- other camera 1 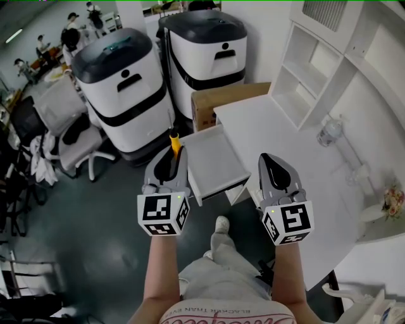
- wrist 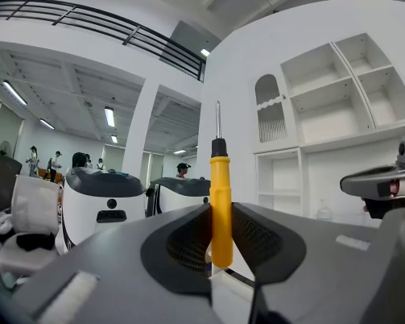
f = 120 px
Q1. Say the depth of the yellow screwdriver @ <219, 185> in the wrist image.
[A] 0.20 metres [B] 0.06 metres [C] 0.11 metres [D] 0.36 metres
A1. [C] 0.11 metres

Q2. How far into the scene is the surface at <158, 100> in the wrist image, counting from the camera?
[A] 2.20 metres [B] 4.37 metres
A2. [A] 2.20 metres

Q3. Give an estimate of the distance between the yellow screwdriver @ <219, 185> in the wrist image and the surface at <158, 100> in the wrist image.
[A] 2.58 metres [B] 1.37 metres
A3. [A] 2.58 metres

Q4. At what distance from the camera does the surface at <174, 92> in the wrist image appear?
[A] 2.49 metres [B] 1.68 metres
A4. [B] 1.68 metres

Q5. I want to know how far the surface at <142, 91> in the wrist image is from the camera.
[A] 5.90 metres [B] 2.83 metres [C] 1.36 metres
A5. [C] 1.36 metres

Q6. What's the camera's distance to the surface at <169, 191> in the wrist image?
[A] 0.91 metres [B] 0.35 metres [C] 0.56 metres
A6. [A] 0.91 metres

